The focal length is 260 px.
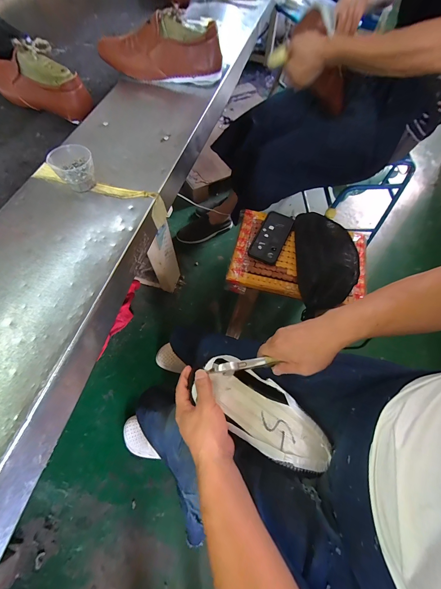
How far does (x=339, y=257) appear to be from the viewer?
0.618m

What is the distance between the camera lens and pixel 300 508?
0.360 metres

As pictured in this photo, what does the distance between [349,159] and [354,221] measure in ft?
2.377

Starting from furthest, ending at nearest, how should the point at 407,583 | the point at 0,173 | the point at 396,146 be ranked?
the point at 396,146 → the point at 0,173 → the point at 407,583

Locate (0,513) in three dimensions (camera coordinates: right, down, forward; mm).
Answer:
(-227, 225, 280)

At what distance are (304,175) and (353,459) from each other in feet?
2.536

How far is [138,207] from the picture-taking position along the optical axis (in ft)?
1.376

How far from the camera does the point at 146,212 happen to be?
1.364 ft

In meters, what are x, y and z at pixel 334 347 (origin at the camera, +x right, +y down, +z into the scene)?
(0.160, 0.072, 0.355)

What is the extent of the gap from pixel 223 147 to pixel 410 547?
105.5 cm

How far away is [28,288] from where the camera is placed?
36.1 centimetres

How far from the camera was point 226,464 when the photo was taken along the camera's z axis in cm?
33.3

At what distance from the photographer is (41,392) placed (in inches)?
12.04

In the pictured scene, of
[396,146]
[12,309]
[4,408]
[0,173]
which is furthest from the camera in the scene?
[396,146]

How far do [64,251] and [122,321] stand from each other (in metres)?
0.717

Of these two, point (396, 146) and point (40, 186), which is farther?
point (396, 146)

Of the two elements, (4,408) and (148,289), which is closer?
(4,408)

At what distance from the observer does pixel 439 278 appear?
1.113 feet

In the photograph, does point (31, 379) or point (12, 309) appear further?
point (12, 309)

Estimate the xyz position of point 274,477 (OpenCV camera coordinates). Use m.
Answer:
(0.081, 0.272, 0.391)

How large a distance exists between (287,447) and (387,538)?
155 millimetres

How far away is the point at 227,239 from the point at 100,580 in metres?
1.257

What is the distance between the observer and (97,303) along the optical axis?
0.355m
